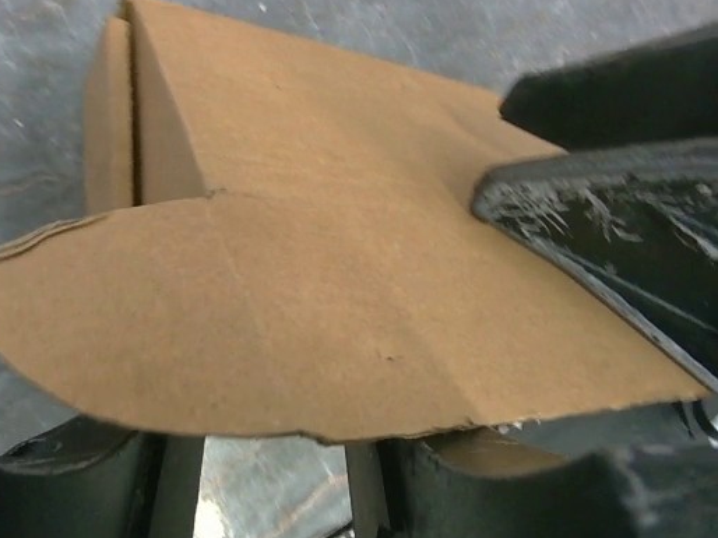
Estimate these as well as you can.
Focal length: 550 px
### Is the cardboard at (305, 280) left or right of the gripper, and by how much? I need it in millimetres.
6 millimetres to the right.

